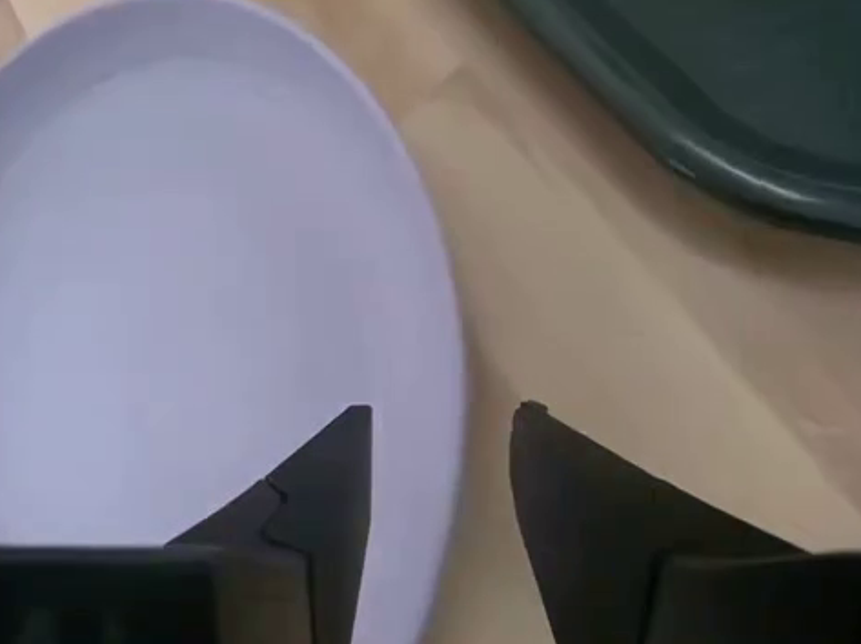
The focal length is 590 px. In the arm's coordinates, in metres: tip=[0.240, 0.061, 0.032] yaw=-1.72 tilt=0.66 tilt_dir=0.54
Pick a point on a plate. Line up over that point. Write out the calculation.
Plate: at (161, 286)
Going straight down, the gripper lands at: (508, 419)
Offset right in the image ≈ -0.124 m
Offset up in the image ≈ 0.045 m
Image right, in the arm's axes = (cos(yaw), sin(yaw)) = (cos(-1.72), sin(-1.72)) = (-0.149, -0.989)
Image up, in the arm's axes = (-sin(yaw), cos(yaw)) = (0.989, -0.149)
Move = offset right × image right + offset up × image up = -0.124 × (-0.149, -0.989) + 0.045 × (0.989, -0.149) = (0.063, 0.116) m
New position = tip + move = (0.240, 0.061) + (0.063, 0.116) = (0.303, 0.177) m
Distance to move = √(0.063² + 0.116²) = 0.132 m
Already lined up (within 0.02 m)? 0.132 ≥ 0.02, so no
